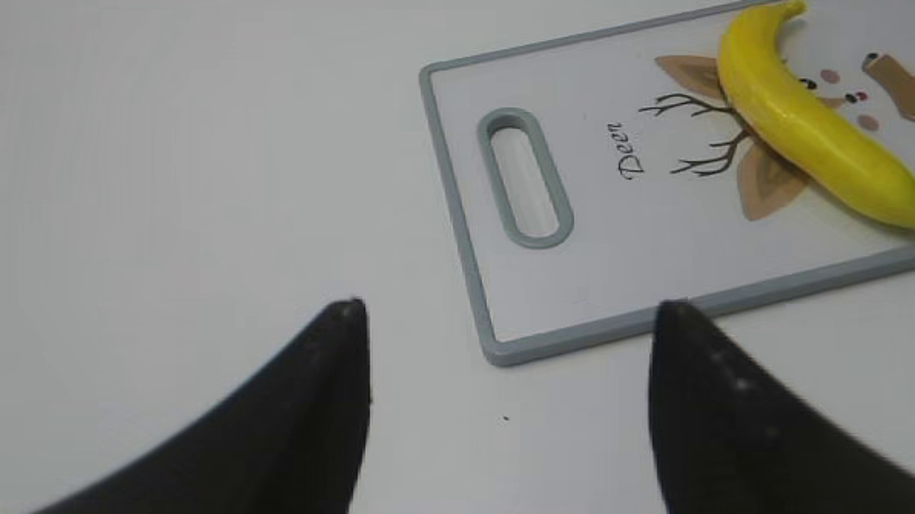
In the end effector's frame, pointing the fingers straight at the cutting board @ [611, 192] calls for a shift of 0.064 m right and 0.102 m down.
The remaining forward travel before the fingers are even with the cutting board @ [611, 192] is 0.305 m.
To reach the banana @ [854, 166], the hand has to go right.
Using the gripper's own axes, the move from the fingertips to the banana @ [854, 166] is 0.184 m right, 0.071 m down and 0.270 m forward.
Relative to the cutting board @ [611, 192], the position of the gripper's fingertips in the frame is lower.
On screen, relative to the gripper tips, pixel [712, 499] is lower.
